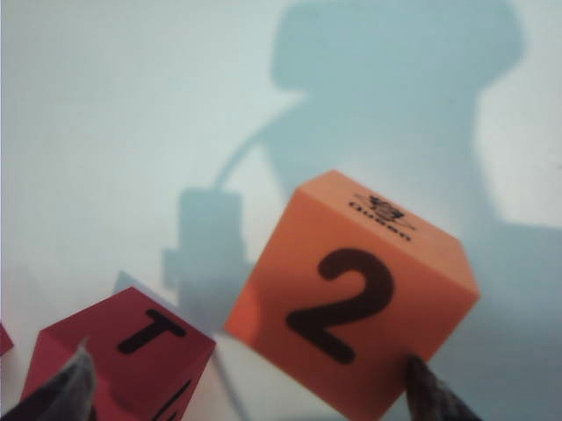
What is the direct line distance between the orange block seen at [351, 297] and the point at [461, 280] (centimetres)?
2.8 cm

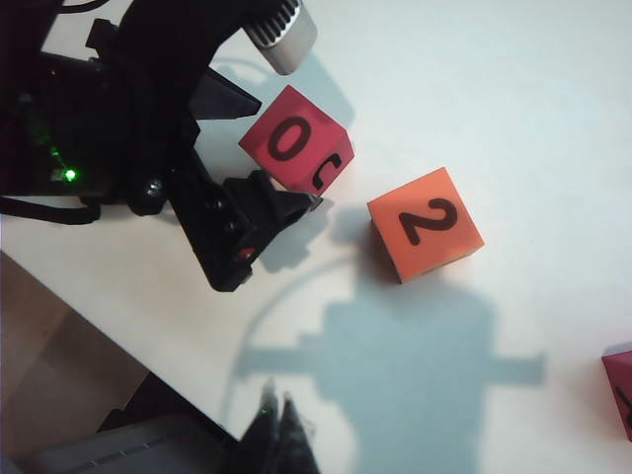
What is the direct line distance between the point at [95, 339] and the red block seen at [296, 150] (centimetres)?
107.4 cm

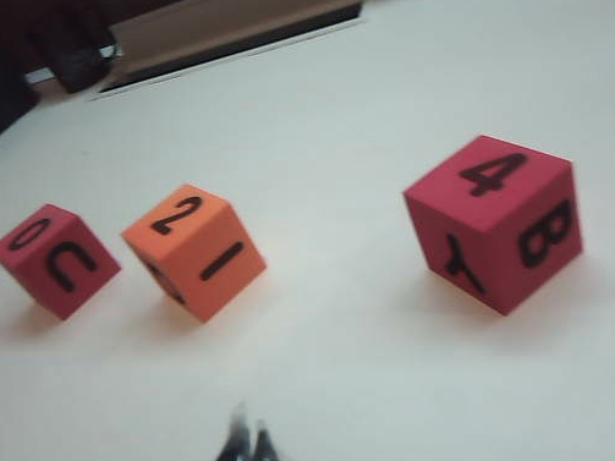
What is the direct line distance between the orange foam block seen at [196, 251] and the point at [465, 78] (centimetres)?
24.7 cm

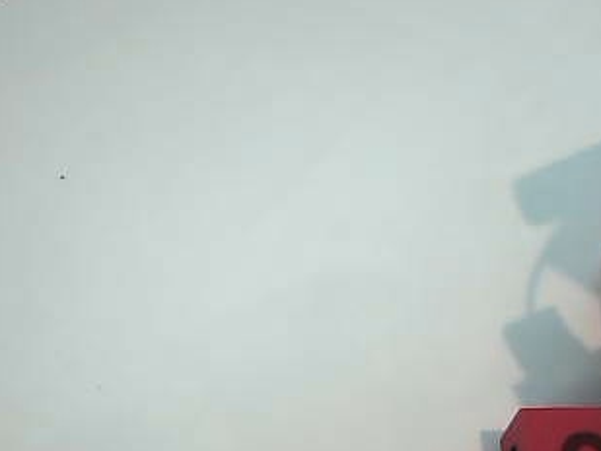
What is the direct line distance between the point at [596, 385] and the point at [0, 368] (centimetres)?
30.2 cm

